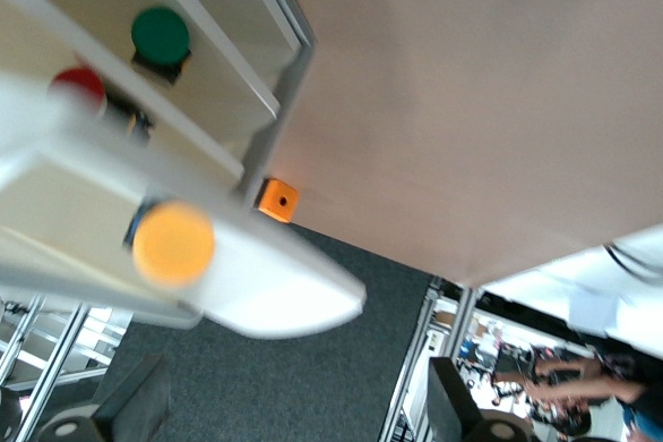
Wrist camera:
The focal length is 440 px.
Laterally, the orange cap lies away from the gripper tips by 6.4 centimetres left.
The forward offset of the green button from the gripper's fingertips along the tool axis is 16.0 centimetres.
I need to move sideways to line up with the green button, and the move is 10.6 centimetres left.
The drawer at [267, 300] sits 30.1 centimetres from the camera.
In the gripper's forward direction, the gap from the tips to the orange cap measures 5.2 centimetres.
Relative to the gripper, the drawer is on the left.
